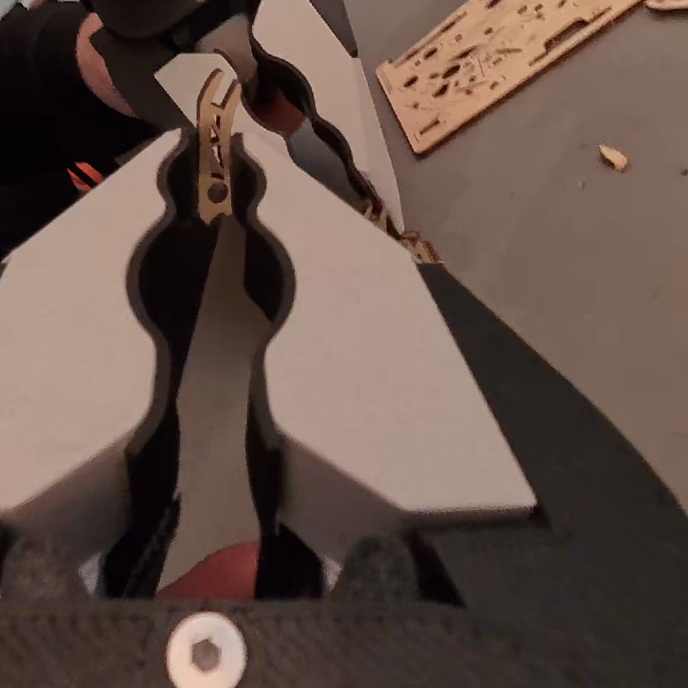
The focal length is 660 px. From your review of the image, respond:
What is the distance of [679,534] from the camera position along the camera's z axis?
0.245ft

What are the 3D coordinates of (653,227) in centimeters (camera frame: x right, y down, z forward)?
(8.1, -3.6, 19.8)

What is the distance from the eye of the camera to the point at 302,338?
0.085 meters

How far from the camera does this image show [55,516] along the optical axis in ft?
0.214

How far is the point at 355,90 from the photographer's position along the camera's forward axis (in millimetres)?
223

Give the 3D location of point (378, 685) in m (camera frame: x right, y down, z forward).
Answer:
(0.001, 0.023, 0.056)

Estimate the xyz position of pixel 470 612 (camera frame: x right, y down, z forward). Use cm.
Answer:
(0.9, 2.1, 6.5)

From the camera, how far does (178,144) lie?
0.113 meters

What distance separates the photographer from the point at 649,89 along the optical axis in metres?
0.223

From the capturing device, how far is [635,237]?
19.9 cm

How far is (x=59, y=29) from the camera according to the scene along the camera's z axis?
29.3 centimetres

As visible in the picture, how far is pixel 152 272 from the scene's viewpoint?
93 millimetres
